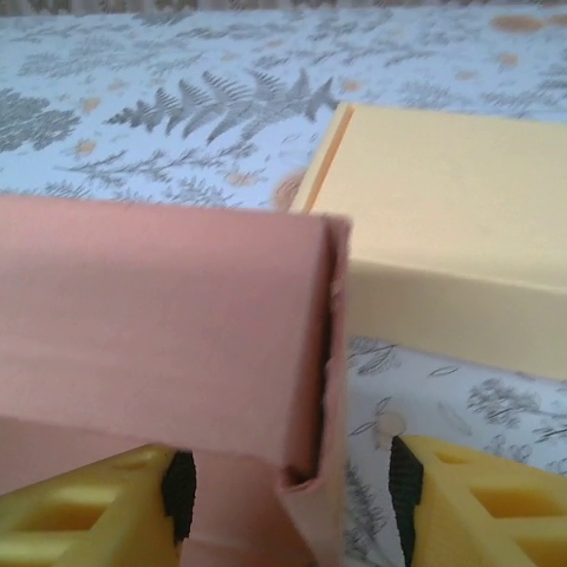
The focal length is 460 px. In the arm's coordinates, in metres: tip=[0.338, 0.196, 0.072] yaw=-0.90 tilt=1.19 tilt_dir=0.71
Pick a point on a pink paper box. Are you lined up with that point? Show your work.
Pink paper box: pixel (119, 307)
Where the gripper would land, going straight down: (294, 459)
Error right in the picture ≈ -0.021 m
Error up in the picture ≈ 0.005 m
Picture right, in the arm's axes = (cos(yaw), sin(yaw)) = (cos(-0.90), sin(-0.90)) = (0.622, -0.783)
Picture up, in the arm's axes = (-sin(yaw), cos(yaw)) = (0.783, 0.622)
Move = error right × picture right + error up × picture up = -0.021 × (0.622, -0.783) + 0.005 × (0.783, 0.622) = (-0.009, 0.020) m
Goal = tip + move = (0.338, 0.196) + (-0.009, 0.020) = (0.329, 0.216) m
Length of the move = √((-0.009)² + 0.020²) = 0.022 m
Lined up (within 0.02 m)? 0.022 ≥ 0.02, so no
